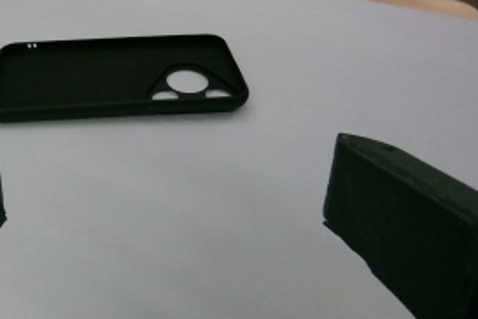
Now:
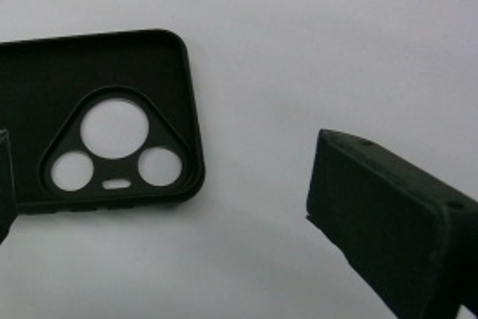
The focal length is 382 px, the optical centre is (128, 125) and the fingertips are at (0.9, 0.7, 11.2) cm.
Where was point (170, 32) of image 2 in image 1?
[216, 35]
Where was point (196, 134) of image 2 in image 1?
[241, 78]
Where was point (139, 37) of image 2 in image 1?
[197, 38]
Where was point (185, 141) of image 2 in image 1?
[233, 85]
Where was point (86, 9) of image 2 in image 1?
[159, 30]
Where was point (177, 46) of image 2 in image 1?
[221, 42]
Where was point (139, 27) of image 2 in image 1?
[197, 32]
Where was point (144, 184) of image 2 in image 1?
[210, 97]
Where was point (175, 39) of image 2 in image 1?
[220, 39]
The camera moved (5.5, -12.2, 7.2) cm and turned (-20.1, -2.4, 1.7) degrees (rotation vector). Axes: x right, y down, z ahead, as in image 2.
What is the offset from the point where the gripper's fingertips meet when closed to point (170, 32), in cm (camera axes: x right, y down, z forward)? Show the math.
In image 1: (216, 35)
Lens distortion: small
Without the rotation = (216, 35) rotated by (20.1, 2.4, -1.7) degrees = (244, -132)
Disparity in y = -132 - 32 = -164 px
Pixels from centre = -132 - 125 = -257 px
Depth = (focal length × move down - pixels from centre × move ahead) / disparity = (382 × (-12.2) - (-257) × 7.2) / (-164) = (-4660.4 - (-1850.4)) / (-164) = -2810 / (-164) = 17.1 cm
Right of the camera = (x - centre x) × depth / focal length = (170 - 128) × 17.1 / 382 = 1.9 cm
Down from the camera = (y - centre y) × depth / focal length = (32 - 125) × 17.1 / 382 = -4.2 cm
From the fingertips = (right, down, depth) - fingertips = (1.9, -4.2, 17.1) - (0.9, 0.7, 11.2) = (1.0, -4.9, 5.9) cm
Would closing now pinch that exact spot? no
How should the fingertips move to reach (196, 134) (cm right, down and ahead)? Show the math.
In image 1: (241, 78)
Lens distortion: small
Without the rotation = (241, 78) rotated by (20.1, 2.4, -1.7) degrees = (269, -77)
Disparity in y = -77 - 134 = -211 px
Pixels from centre = -77 - 125 = -202 px
Depth = (focal length × move down - pixels from centre × move ahead) / disparity = (382 × (-12.2) - (-202) × 7.2) / (-211) = (-4660.4 - (-1454.4)) / (-211) = -3206 / (-211) = 15.2 cm
Right of the camera = (x - centre x) × depth / focal length = (196 - 128) × 15.2 / 382 = 2.7 cm
Down from the camera = (y - centre y) × depth / focal length = (134 - 125) × 15.2 / 382 = 0.4 cm
From the fingertips = (right, down, depth) - fingertips = (2.7, 0.4, 15.2) - (0.9, 0.7, 11.2) = (1.8, -0.3, 4.0) cm
Would closing now pinch that exact spot? no
